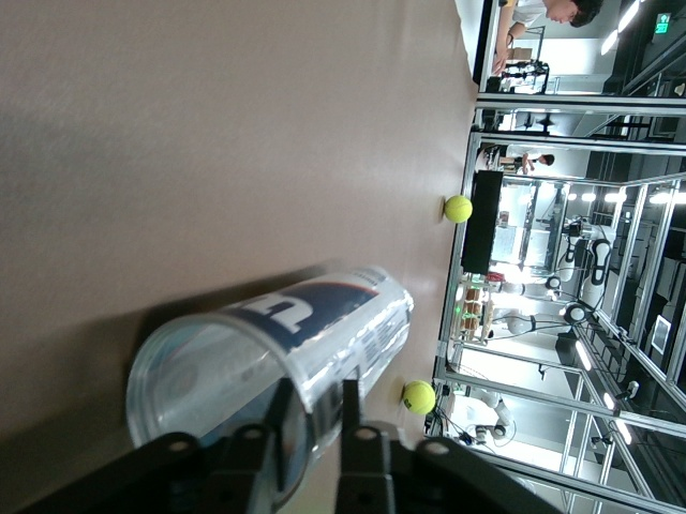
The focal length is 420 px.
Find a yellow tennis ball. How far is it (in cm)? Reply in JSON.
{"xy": [418, 393], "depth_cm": 83.9}
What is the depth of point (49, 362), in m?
0.12
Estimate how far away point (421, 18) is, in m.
0.50
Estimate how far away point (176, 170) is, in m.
0.16
